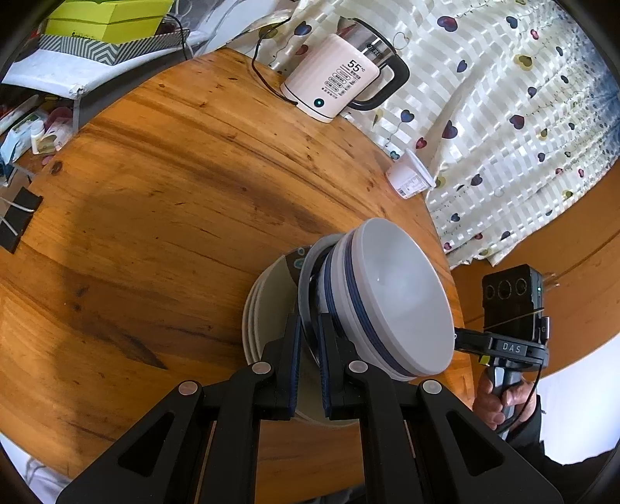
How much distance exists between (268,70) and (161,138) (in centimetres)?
44.3

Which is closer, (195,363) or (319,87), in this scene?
(195,363)

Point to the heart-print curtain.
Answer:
(503, 116)

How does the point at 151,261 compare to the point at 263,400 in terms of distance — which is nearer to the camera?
the point at 263,400

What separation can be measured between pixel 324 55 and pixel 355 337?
48.4 centimetres

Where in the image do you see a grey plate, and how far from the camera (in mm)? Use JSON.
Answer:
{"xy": [305, 283], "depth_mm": 133}

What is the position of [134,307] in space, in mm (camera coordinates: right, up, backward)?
(-111, -31, -121)

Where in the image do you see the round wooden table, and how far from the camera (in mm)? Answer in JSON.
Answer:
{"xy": [162, 186], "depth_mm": 168}

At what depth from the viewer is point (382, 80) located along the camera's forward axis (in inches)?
17.83

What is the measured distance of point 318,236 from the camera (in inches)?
10.51

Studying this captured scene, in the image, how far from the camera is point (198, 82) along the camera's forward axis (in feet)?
0.840

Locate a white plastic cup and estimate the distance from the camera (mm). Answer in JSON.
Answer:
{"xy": [409, 180], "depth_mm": 500}

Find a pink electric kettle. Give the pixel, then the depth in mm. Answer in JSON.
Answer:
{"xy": [337, 81], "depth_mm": 367}

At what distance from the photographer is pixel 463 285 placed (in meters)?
1.055

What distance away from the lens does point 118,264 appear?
0.123 m

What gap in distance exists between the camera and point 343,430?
172 mm

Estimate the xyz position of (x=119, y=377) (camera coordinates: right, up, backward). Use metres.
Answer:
(-0.113, -0.071, -0.095)

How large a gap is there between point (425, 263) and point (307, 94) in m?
0.407

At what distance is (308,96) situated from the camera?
0.397 meters

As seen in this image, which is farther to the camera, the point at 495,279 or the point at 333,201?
the point at 333,201

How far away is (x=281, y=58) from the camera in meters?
0.452

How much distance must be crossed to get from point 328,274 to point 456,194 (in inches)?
40.72
